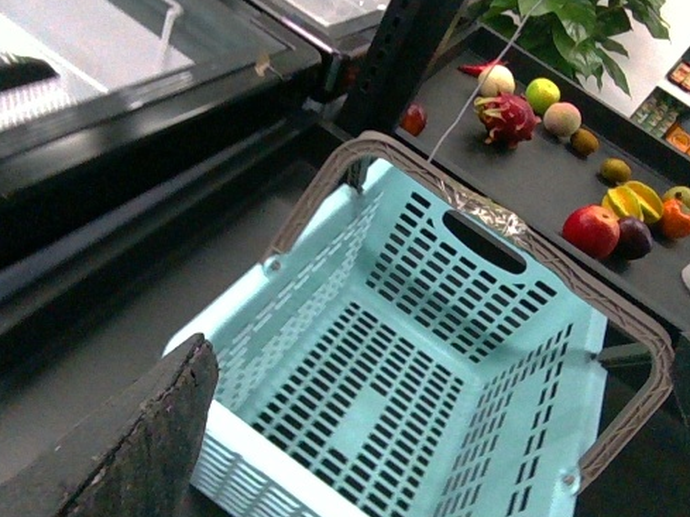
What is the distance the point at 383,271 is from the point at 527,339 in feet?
0.622

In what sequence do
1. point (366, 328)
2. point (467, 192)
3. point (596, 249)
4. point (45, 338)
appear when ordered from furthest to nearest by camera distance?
point (596, 249)
point (366, 328)
point (45, 338)
point (467, 192)

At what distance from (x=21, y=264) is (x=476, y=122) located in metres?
0.976

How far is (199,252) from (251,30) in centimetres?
33.7

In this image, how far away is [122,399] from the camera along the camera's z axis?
0.084 m

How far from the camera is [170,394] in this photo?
0.085 metres

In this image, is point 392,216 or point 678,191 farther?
point 678,191

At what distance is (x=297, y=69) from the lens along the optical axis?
76.0cm

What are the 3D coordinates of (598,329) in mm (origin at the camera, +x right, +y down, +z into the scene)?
(254, 71, 548)

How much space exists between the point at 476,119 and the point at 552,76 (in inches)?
14.85

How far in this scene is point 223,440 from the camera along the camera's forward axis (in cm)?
34.2

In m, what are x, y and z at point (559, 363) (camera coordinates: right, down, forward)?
(0.214, 0.105, 0.551)

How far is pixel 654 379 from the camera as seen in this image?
1.226ft

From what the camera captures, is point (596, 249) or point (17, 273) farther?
point (596, 249)

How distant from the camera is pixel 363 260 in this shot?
702 mm

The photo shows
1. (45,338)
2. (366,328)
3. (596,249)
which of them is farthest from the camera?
(596,249)

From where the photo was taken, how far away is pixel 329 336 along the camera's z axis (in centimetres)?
66.7

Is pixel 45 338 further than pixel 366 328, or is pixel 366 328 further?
pixel 366 328

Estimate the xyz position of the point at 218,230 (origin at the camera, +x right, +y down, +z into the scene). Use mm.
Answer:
(-157, -35, 714)

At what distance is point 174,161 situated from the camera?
621 mm

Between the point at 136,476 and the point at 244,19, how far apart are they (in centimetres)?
83.1

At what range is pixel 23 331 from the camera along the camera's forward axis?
0.488 m

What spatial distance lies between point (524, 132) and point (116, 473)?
118.3cm
